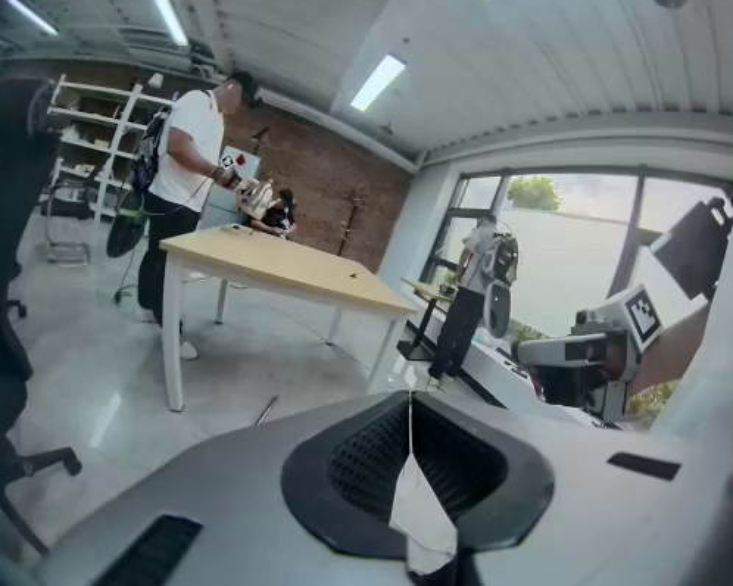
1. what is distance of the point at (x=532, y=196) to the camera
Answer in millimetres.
1983 millimetres
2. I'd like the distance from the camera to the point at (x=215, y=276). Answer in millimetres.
686 millimetres
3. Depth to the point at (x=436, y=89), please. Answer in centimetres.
186.8 centimetres
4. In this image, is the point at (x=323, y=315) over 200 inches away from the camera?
No
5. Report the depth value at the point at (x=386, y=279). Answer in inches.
159.1 inches
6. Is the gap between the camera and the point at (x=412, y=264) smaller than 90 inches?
No
